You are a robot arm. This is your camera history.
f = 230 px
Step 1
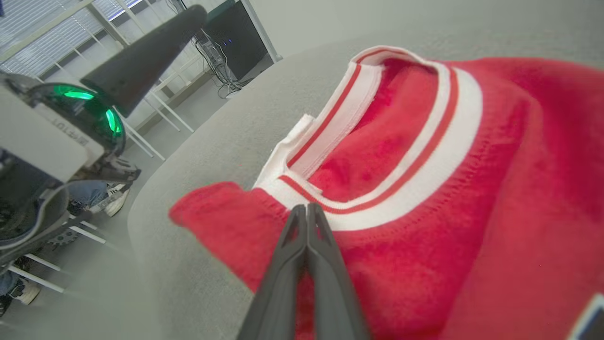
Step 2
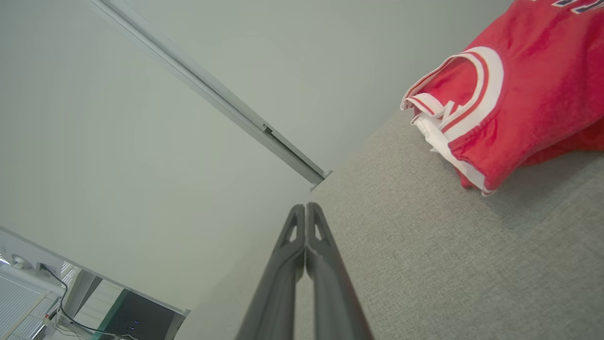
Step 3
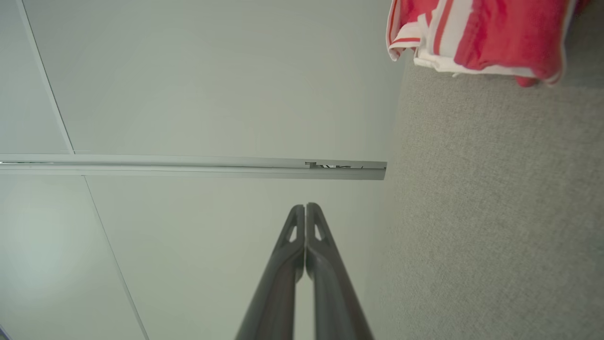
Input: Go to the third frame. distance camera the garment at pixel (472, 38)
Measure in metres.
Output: around 0.111 m
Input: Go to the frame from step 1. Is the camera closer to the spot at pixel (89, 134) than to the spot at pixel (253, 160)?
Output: yes
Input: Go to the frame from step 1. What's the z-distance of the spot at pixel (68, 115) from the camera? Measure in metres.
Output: around 0.101 m
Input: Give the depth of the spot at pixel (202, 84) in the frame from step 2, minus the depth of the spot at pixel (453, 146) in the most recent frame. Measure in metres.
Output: 0.475 m
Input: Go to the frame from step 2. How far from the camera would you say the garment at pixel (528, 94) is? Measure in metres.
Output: around 0.149 m
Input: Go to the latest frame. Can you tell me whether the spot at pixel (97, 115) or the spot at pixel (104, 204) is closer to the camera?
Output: the spot at pixel (97, 115)
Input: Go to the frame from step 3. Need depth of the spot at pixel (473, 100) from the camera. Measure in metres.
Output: around 0.184 m
